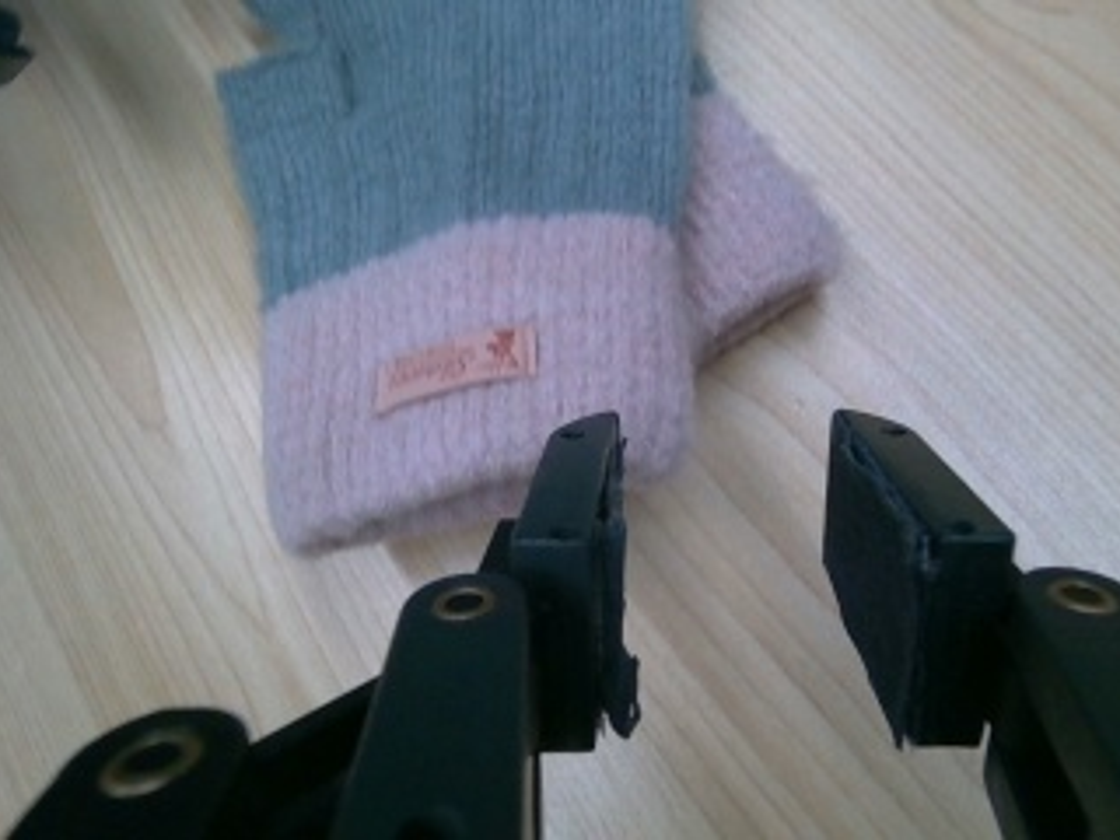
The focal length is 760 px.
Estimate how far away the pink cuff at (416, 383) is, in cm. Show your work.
Physical span: about 8.4 cm
Edge pixels: (262, 412), (686, 334)
Span in pixels = sqrt((686 - 262)^2 + (412 - 334)^2) = 431 px
Distance from the camera = focal length * physical span / span in pixels = 760 * 8.4 / 431 = 14.8 cm
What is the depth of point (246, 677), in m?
0.15
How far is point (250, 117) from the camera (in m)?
0.17
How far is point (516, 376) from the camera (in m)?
0.14
